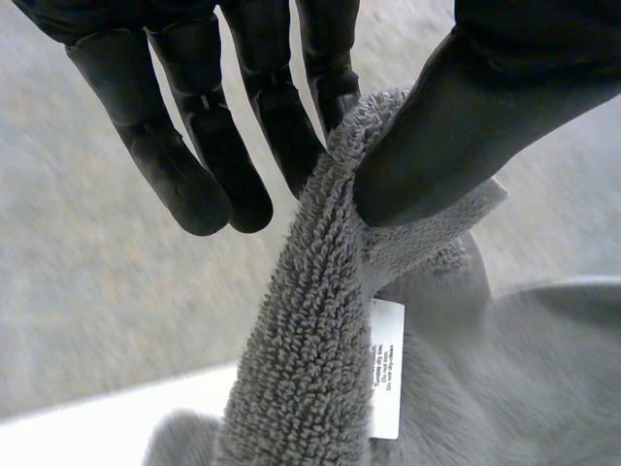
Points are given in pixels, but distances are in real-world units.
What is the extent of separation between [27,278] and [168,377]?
230mm

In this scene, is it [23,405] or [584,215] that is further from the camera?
[584,215]

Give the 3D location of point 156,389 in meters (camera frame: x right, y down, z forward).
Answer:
(-0.211, 0.210, 0.516)

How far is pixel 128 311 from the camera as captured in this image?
53.8 cm

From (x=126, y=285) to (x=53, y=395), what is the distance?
0.166 meters

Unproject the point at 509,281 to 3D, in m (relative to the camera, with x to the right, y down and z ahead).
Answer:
(0.419, 0.095, 0.799)

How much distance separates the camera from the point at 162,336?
552 mm

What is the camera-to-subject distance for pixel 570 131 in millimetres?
889

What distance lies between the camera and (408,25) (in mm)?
737

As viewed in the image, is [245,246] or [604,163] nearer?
[245,246]

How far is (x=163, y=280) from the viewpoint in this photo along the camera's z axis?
21.91 inches

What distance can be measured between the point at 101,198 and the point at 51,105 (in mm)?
141

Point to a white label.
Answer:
(385, 366)

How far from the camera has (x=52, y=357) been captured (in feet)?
1.651

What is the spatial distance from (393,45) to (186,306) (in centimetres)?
60.1

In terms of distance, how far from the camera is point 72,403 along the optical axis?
19.91 inches

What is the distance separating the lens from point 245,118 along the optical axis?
0.612 meters
